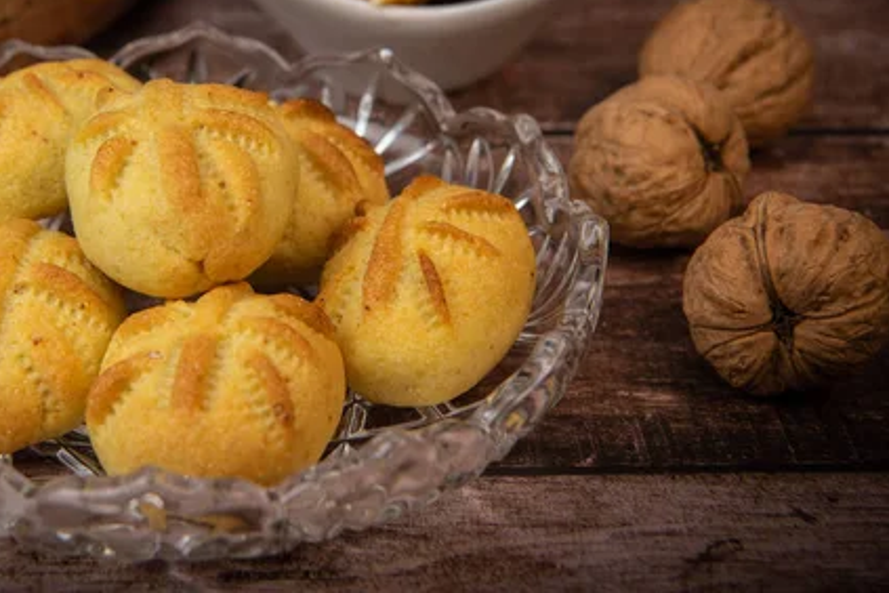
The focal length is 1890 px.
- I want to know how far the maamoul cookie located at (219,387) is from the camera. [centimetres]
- about 30.8 cm
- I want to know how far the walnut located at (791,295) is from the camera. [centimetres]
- about 34.9 cm
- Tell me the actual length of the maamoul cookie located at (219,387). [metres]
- about 0.042 m
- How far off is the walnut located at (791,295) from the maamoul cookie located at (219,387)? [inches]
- about 4.5 in
